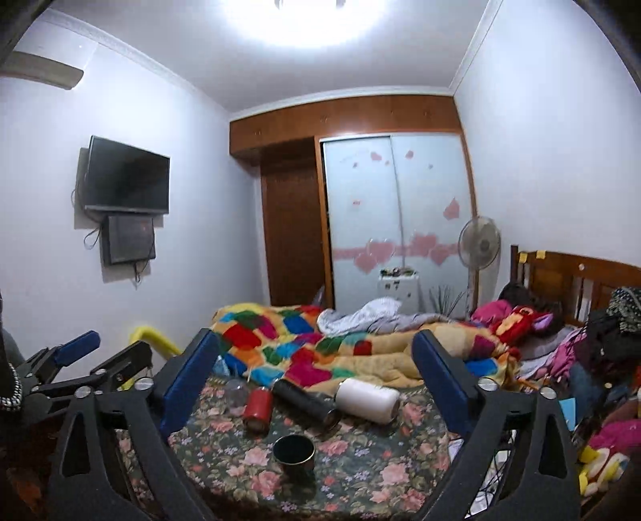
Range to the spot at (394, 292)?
6.3 feet
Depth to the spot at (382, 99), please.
6.6 feet
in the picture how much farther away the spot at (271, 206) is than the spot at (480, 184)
4.1 feet
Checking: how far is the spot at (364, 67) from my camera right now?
5.3 feet
